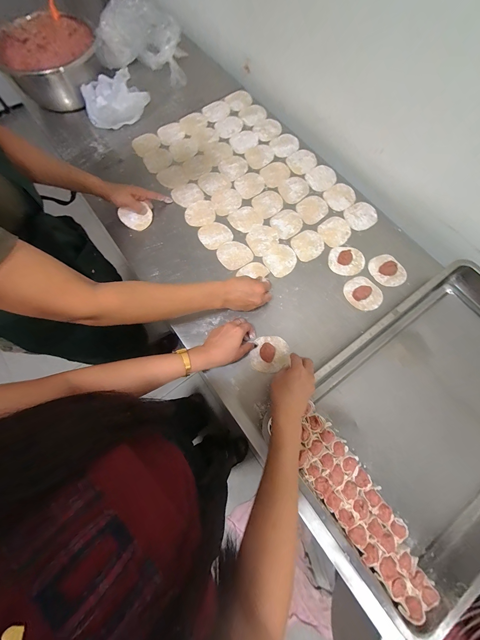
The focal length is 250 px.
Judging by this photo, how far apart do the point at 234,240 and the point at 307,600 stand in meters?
1.348

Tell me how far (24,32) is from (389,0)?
983mm

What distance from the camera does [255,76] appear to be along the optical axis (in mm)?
793

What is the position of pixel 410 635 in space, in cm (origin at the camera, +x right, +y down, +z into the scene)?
(23.0, 42.6, 34.1)

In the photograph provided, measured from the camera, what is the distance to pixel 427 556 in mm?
427

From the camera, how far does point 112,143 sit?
2.356ft

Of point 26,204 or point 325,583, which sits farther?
point 325,583

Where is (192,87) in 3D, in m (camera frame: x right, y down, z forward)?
(-0.145, -0.715, 0.776)

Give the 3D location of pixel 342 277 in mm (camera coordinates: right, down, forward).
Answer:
(240, -98, 591)

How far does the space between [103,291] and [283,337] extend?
0.357 meters

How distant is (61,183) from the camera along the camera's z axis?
0.572 meters

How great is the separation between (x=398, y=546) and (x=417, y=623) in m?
0.087

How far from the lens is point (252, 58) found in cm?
77.7

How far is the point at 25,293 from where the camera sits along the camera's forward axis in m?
0.301

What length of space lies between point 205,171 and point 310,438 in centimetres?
69.5

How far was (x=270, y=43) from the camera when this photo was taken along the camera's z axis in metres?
0.761

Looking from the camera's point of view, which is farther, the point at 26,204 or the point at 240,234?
the point at 240,234

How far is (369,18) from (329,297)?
0.831 meters

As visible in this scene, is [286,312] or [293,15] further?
[293,15]

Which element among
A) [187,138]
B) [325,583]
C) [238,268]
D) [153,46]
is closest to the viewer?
[238,268]

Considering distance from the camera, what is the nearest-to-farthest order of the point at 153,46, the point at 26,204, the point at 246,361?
the point at 26,204 → the point at 246,361 → the point at 153,46

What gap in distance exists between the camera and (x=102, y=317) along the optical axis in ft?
1.227

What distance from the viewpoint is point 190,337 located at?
1.816 feet
